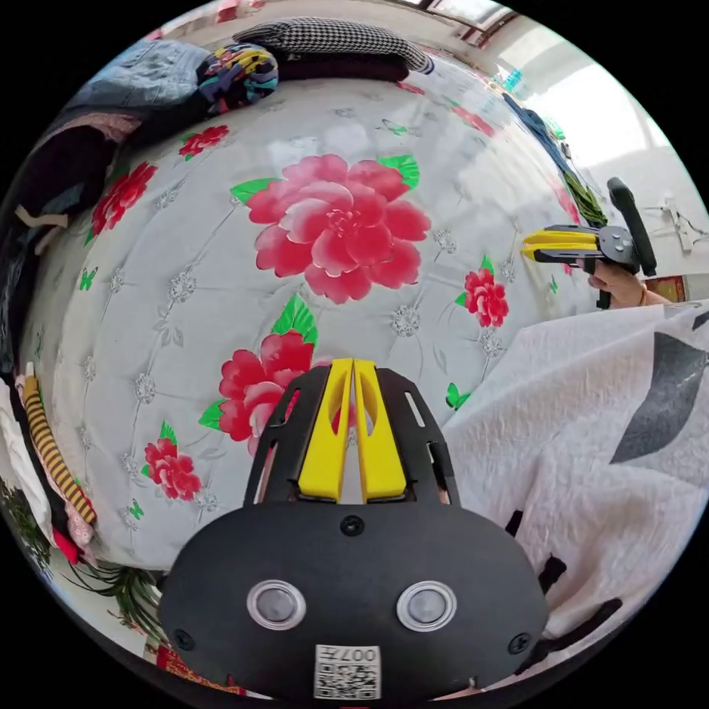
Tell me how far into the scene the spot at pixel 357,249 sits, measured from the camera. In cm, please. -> Depth: 25.9 centimetres.
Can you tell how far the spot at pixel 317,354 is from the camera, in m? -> I'd estimate 0.251 metres.
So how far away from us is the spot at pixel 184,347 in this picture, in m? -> 0.219 metres, roughly.
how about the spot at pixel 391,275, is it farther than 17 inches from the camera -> no
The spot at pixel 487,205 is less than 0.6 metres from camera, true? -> yes
